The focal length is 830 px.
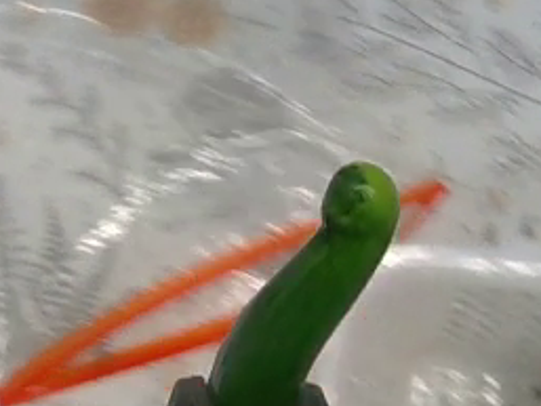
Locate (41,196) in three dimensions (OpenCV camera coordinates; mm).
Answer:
(-118, -3, 427)

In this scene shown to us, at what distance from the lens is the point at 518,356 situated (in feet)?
1.22

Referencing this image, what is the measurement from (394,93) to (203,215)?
112mm

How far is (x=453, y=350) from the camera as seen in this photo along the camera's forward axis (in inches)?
14.78

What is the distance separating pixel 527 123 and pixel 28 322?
10.45 inches

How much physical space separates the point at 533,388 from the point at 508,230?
75 millimetres

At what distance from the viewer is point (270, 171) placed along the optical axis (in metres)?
0.41

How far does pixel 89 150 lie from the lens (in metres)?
0.43

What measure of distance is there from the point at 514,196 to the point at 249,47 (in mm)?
151

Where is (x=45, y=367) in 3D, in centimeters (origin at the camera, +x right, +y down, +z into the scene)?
(-11.3, 8.3, 40.9)

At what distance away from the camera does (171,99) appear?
1.406 feet

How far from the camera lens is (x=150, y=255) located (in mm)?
414

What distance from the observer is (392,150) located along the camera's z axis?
1.342 ft

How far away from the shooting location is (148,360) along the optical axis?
0.40 m

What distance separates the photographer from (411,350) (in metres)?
0.38

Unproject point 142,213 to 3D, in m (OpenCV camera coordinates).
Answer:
(-0.065, 0.006, 0.419)

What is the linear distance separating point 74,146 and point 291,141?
11.2 cm

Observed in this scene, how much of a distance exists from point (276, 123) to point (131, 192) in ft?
0.27
